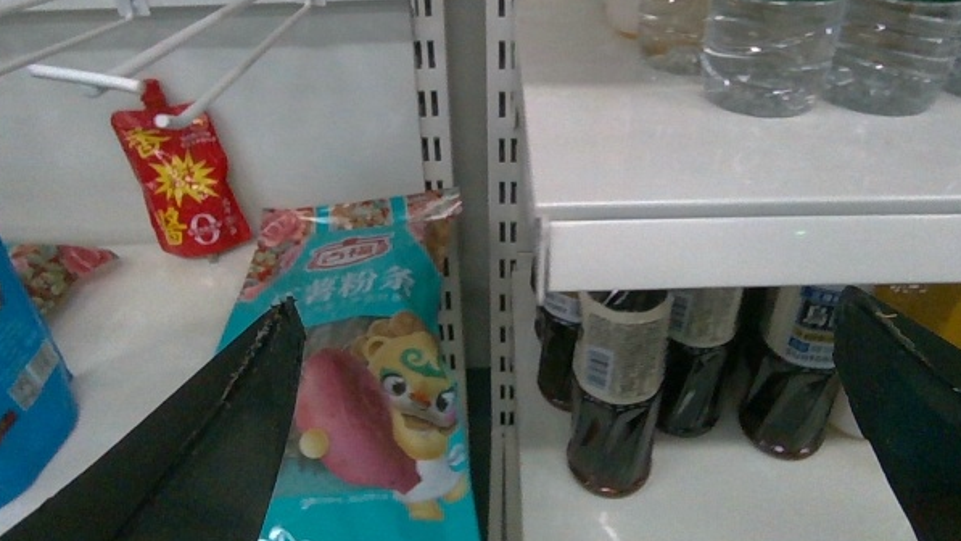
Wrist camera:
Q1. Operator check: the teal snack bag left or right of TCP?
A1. left

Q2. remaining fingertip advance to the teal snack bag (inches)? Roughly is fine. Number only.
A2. 9

